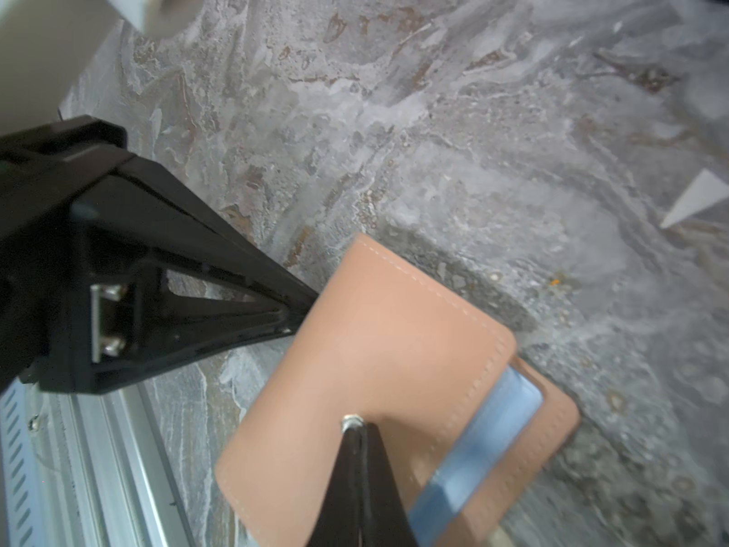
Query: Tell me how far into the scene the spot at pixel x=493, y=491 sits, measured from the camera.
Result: 0.089 metres
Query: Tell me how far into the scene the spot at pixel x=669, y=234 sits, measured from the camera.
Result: 0.090 metres
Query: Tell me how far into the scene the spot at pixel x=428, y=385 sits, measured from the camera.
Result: 0.091 metres
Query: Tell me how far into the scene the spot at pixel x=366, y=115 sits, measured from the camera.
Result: 0.143 metres
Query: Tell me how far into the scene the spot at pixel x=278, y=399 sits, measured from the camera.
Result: 0.109 metres
